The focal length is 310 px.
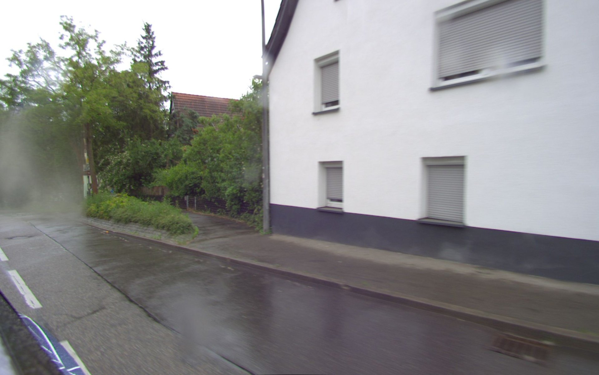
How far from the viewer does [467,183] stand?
16.8 feet

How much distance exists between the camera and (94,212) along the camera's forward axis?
1576 cm

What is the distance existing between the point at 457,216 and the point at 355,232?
1981mm

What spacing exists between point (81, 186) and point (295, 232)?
7414 centimetres

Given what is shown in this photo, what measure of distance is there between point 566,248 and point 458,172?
1.76 m

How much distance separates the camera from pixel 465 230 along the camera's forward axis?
5.04 meters

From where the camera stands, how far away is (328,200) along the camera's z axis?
7.48 meters

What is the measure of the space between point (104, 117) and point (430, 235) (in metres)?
25.8

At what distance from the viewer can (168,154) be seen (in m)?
22.1

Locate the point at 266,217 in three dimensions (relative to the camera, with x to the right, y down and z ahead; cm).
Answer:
(-79, 83, 858)

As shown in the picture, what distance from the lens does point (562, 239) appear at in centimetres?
410

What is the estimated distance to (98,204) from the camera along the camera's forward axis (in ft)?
49.7

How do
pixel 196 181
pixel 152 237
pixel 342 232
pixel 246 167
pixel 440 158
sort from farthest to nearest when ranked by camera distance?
pixel 196 181 > pixel 246 167 > pixel 152 237 > pixel 342 232 > pixel 440 158

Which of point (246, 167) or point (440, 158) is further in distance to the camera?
point (246, 167)

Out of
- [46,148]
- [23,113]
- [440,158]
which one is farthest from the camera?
[46,148]

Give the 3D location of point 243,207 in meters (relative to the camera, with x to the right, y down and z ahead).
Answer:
(-1.85, 0.75, 11.29)

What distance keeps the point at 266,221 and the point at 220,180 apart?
630 centimetres

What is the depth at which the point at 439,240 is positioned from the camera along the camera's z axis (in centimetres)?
530

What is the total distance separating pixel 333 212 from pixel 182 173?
12.5m

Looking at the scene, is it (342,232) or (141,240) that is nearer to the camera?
(342,232)

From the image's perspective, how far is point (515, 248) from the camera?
4454 mm

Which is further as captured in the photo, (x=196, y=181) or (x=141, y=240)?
(x=196, y=181)

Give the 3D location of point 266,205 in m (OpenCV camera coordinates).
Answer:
(-0.87, 0.56, 9.62)
